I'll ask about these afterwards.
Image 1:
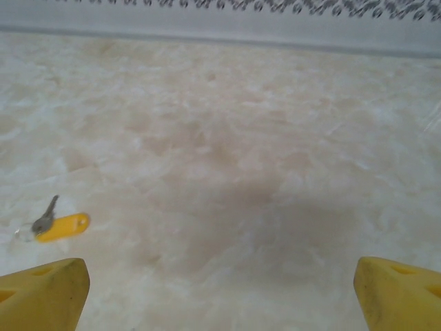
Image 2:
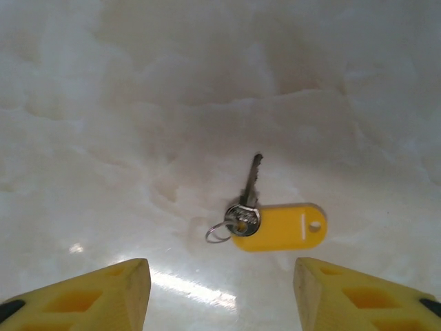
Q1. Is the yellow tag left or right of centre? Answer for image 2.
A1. right

